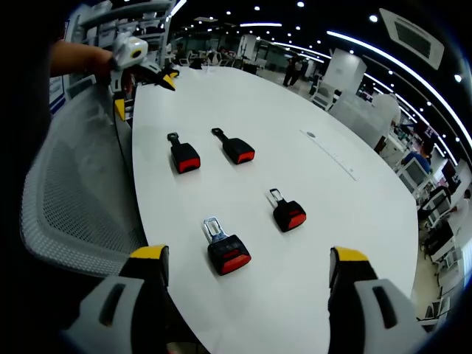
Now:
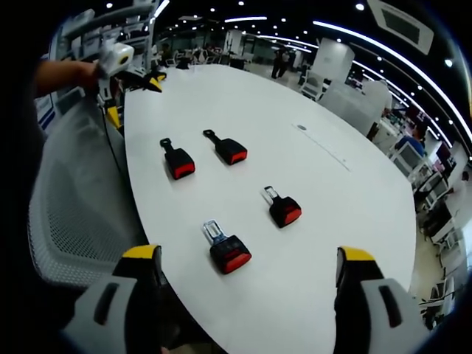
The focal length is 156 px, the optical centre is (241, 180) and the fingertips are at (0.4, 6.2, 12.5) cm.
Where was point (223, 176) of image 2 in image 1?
[228, 175]
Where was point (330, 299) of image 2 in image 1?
[324, 302]
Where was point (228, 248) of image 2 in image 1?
[228, 248]
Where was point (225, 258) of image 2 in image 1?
[223, 258]
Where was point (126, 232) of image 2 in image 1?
[124, 224]
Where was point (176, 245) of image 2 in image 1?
[174, 242]
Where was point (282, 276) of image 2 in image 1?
[282, 281]
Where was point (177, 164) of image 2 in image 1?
[182, 158]
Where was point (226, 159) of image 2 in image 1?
[232, 158]
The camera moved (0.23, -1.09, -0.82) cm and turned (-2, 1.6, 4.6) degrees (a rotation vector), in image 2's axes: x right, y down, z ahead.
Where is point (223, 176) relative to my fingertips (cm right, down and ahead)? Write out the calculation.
Same point in image 1: (228, 175)
Lens distortion: small
Without the rotation = (228, 175) rotated by (2, -1.6, -4.6) degrees = (223, 171)
Shift in y = 171 − 176 = -5 px, too small to triangulate
Depth by eye ≈ 32.7 cm
Right of the camera = (x − centre x) × depth / focal length = (223 − 241) × 32.7 / 156 = -3.8 cm
Down from the camera = (y − centre y) × depth / focal length = (176 − 180) × 32.7 / 156 = -0.8 cm
Offset = (right, down, depth) − fingertips = (-3.8, -0.8, 32.7) − (0.4, 6.2, 12.5) = (-4.2, -7.0, 20.2) cm
If I closed now, would that point be between the fingertips? no
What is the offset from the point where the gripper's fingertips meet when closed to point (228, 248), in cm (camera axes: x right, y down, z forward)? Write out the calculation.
Same point in image 1: (228, 248)
Lens distortion: small
Without the rotation = (228, 248) rotated by (2, -1.6, -4.6) degrees = (229, 243)
Shift in y = 243 − 248 = -5 px, too small to triangulate
Depth by eye ≈ 20.5 cm
Right of the camera ≈ -1.7 cm
Down from the camera ≈ 9.7 cm
Offset = (right, down, depth) − fingertips = (-1.7, 9.7, 20.5) − (0.4, 6.2, 12.5) = (-2.1, 3.5, 8.0) cm
If I closed now, would that point be between the fingertips? no
